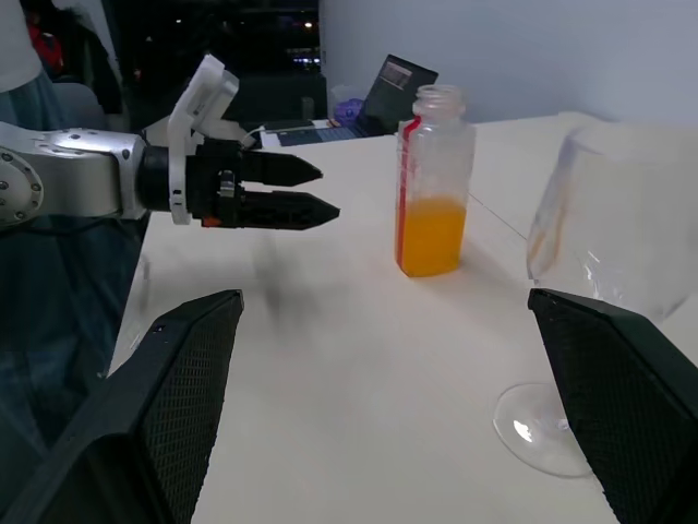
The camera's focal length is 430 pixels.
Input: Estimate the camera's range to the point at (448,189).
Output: About 33.5 cm.
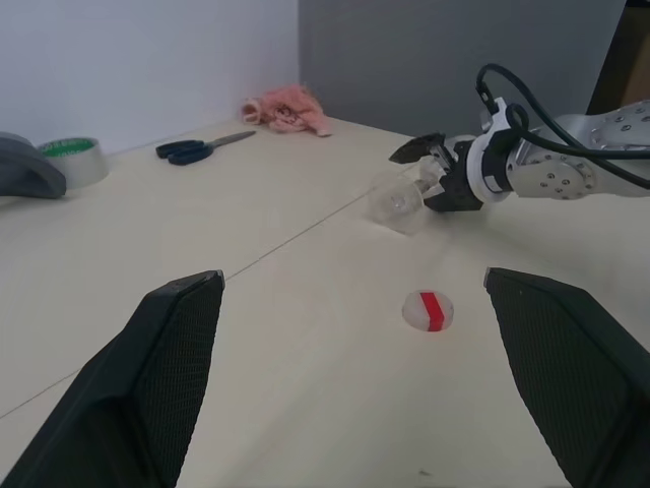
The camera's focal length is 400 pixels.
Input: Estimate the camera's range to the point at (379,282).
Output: About 37.7 cm.
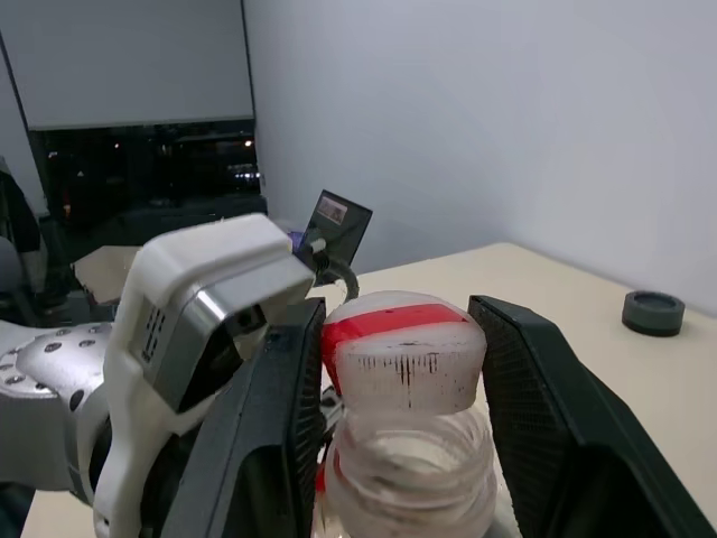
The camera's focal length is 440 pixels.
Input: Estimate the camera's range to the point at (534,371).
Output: About 6.8 cm.
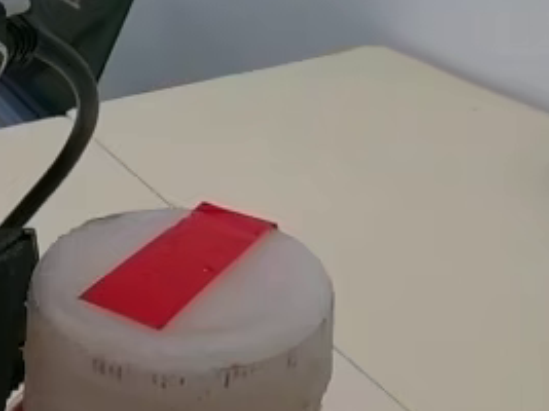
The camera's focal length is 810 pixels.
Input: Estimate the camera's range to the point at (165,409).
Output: About 9.0 cm.
